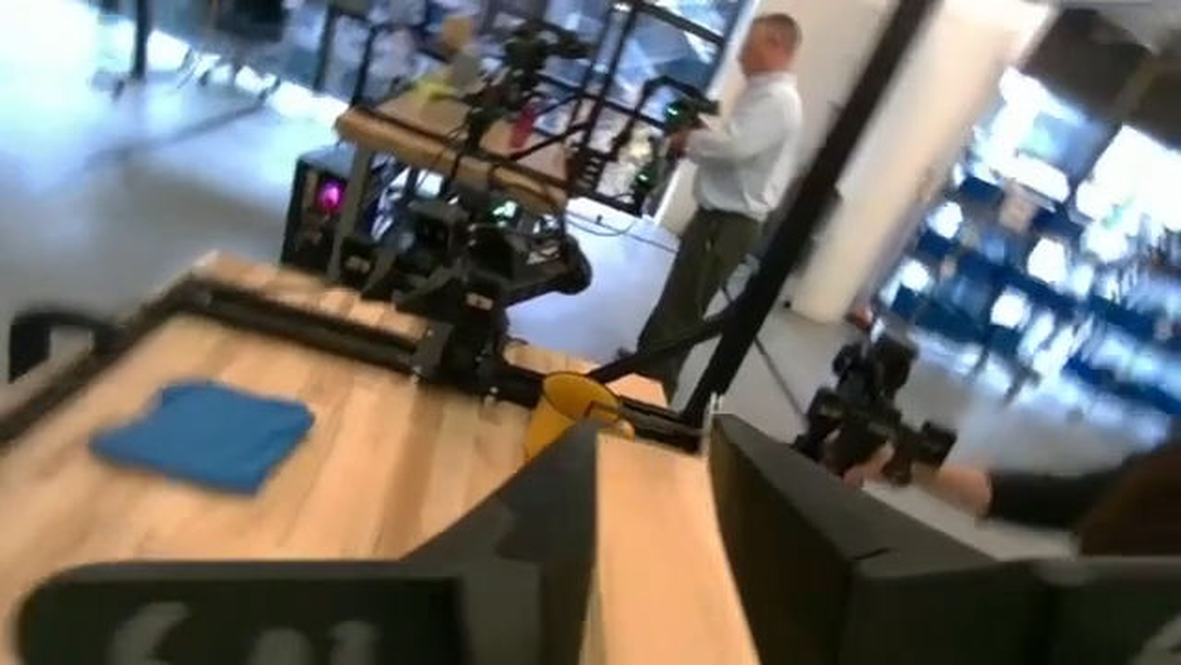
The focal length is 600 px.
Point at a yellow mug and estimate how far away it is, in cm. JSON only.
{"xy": [576, 398], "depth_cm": 77.5}
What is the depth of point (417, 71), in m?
3.32
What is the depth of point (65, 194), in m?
2.37
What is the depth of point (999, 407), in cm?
411.1
